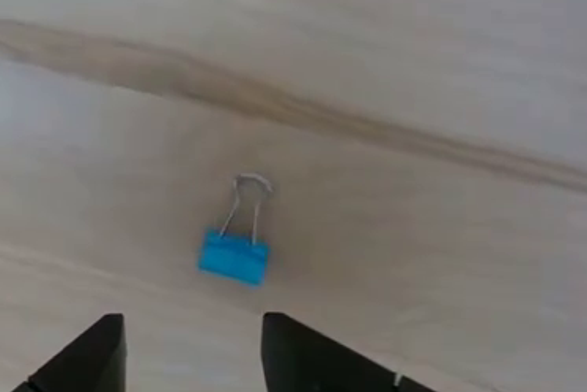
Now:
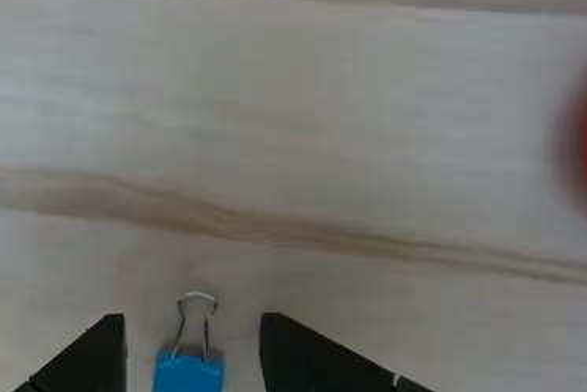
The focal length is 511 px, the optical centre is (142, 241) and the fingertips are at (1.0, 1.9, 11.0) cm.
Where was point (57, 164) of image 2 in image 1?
[132, 36]
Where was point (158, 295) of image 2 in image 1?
[215, 175]
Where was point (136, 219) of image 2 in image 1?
[203, 99]
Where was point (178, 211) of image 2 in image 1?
[246, 95]
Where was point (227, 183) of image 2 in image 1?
[297, 70]
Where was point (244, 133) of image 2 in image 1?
[320, 21]
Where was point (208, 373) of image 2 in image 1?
[254, 254]
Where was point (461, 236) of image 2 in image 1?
[515, 145]
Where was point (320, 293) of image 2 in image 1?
[370, 188]
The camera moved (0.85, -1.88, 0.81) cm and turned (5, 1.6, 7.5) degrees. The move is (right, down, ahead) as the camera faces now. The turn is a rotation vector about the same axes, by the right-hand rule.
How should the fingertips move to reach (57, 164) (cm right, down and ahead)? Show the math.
In image 1: (132, 36)
Lens distortion: small
With the camera's turn undone = (132, 36) rotated by (-5, -1.6, -7.5) degrees = (95, 90)
Parallax in y = 90 - 164 = -74 px
Pixels from centre = 90 - 241 = -151 px
Depth = (focal length × move down - pixels from centre × move ahead) / parallax = (511 × (-1.88) - (-151) × 0.81) / (-74) = (-960.68 - (-122.31)) / (-74) = -838.37 / (-74) = 11.3 cm
Right of the camera = (x - centre x) × depth / focal length = (57 - 142) × 11.3 / 511 = -1.9 cm
Down from the camera = (y - centre y) × depth / focal length = (164 - 241) × 11.3 / 511 = -1.7 cm
From the fingertips = (right, down, depth) - fingertips = (-1.9, -1.7, 11.3) - (1.0, 1.9, 11.0) = (-2.9, -3.6, 0.3) cm
Would closing now pinch that exact spot? no
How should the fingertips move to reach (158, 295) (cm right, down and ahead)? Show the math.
In image 1: (215, 175)
Lens distortion: small
With the camera's turn undone = (215, 175) rotated by (-5, -1.6, -7.5) degrees = (194, 212)
Parallax in y = 212 - 295 = -83 px
Pixels from centre = 212 - 241 = -29 px
Depth = (focal length × move down - pixels from centre × move ahead) / parallax = (511 × (-1.88) - (-29) × 0.81) / (-83) = (-960.68 - (-23.49)) / (-83) = -937.19 / (-83) = 11.3 cm
Right of the camera = (x - centre x) × depth / focal length = (158 - 142) × 11.3 / 511 = 0.4 cm
Down from the camera = (y - centre y) × depth / focal length = (295 - 241) × 11.3 / 511 = 1.2 cm
From the fingertips = (right, down, depth) - fingertips = (0.4, 1.2, 11.3) - (1.0, 1.9, 11.0) = (-0.6, -0.7, 0.3) cm
Would closing now pinch that exact spot? maybe
